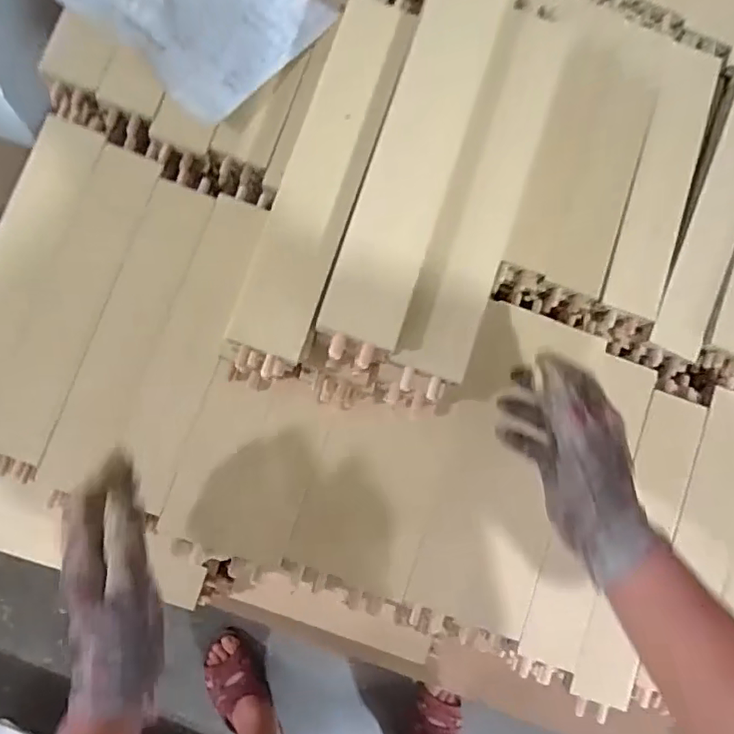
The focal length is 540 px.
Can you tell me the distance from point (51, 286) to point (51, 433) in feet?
0.41

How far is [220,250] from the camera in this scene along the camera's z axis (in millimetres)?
481

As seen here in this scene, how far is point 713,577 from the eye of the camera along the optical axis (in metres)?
0.48

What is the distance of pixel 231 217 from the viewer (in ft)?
1.59

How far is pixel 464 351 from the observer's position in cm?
38.7

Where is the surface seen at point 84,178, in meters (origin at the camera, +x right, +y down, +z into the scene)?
(-0.246, -0.158, 0.478)

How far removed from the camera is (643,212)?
554 mm

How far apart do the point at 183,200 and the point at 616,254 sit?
0.41 metres

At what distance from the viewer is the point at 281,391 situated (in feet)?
1.53

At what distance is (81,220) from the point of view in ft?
1.53

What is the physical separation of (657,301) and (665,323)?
0.072 feet

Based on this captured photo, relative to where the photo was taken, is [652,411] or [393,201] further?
[652,411]

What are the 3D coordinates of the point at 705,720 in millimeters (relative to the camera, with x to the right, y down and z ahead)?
(185, 195, 280)

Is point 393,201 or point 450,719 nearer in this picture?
point 393,201

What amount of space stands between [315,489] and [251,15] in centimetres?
43.6

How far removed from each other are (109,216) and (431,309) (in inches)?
11.52

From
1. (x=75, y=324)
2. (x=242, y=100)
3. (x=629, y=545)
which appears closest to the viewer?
(x=629, y=545)

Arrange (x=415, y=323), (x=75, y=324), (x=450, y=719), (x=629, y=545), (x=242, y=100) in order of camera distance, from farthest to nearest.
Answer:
(x=450, y=719)
(x=242, y=100)
(x=75, y=324)
(x=415, y=323)
(x=629, y=545)

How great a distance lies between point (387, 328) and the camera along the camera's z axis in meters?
0.37

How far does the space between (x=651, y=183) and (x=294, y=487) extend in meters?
0.45

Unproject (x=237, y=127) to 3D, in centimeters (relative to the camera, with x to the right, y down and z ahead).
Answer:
(-11.9, -21.0, 51.5)

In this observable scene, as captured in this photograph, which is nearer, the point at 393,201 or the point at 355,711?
the point at 393,201

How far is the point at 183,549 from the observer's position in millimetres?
430
